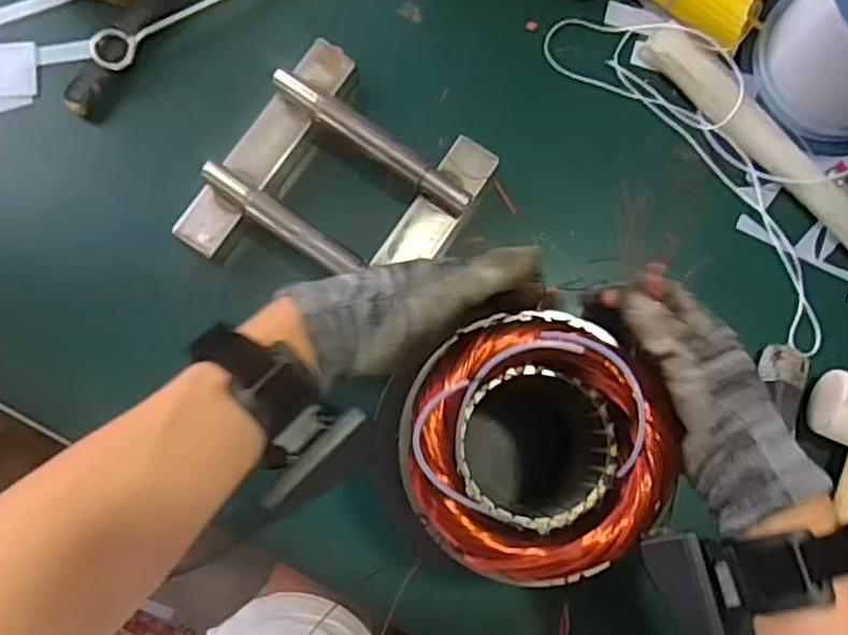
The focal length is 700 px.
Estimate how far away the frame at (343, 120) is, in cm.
54.2
